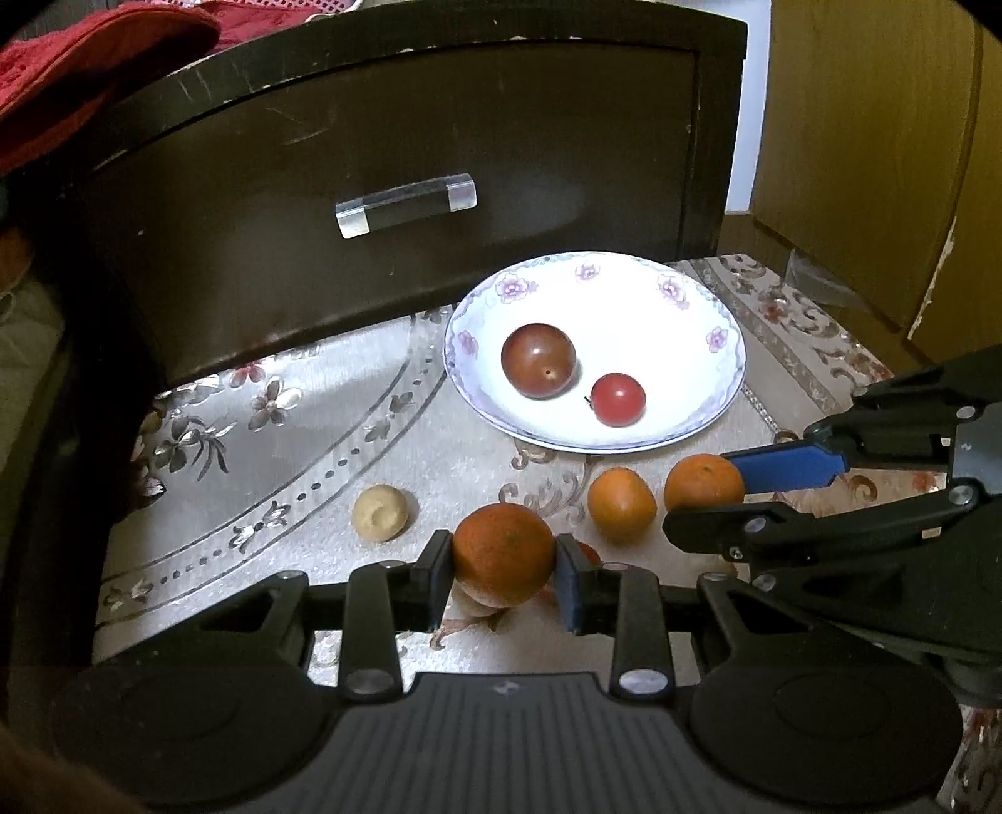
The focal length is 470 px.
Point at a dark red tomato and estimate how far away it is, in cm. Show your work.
Pixel: (617, 399)
Edges: (591, 391), (644, 408)
Apparent span = sqrt((644 - 591)^2 + (408 - 391)^2) = 56 px
Physical span: about 3.0 cm
Distance from the camera = focal length * physical span / apparent span = 470 * 3.0 / 56 = 25.2 cm
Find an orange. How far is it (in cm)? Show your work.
Pixel: (620, 501)
Edges: (600, 475), (641, 534)
Apparent span = sqrt((641 - 600)^2 + (534 - 475)^2) = 72 px
Physical span: about 3.3 cm
Distance from the camera = focal length * physical span / apparent span = 470 * 3.3 / 72 = 21.5 cm
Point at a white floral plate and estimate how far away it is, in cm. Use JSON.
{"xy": [638, 317], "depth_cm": 30.4}
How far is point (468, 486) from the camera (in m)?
0.242
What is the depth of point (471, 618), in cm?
19.6
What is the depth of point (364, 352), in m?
0.311
